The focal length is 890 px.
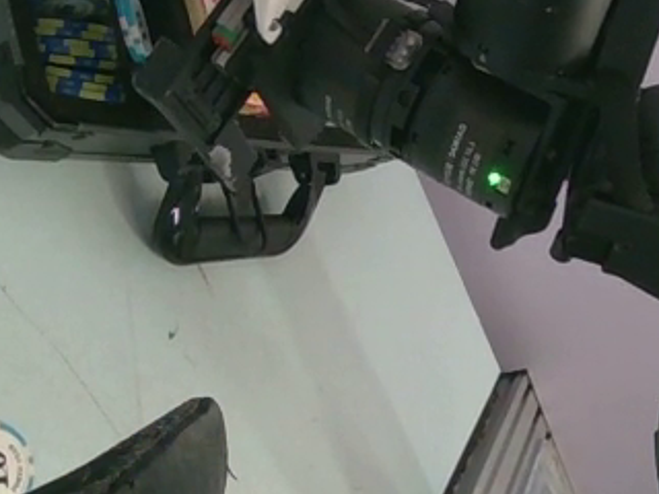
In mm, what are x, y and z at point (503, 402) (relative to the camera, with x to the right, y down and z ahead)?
(168, 150, 829)

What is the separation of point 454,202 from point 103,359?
450mm

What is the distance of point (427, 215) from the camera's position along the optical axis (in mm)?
798

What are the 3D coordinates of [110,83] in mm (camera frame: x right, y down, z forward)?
(-94, -71, 411)

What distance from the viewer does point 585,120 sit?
0.317 metres

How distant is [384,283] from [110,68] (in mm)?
336

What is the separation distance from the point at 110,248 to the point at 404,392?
11.62 inches

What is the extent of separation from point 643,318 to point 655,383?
0.243 feet

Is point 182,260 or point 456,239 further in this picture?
point 456,239

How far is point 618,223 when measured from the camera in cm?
31.3

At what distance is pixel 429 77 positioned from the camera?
0.336 metres

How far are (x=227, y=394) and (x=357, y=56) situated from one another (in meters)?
0.242

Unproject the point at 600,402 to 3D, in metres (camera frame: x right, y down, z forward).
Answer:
(0.277, 0.158, 0.867)

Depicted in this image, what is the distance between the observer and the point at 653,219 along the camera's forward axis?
1.010 feet

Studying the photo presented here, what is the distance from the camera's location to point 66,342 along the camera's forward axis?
0.433m

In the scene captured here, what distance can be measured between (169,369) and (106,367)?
0.043m

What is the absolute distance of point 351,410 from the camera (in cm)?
61.7

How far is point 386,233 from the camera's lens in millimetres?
723

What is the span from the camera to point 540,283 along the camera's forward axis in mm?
842
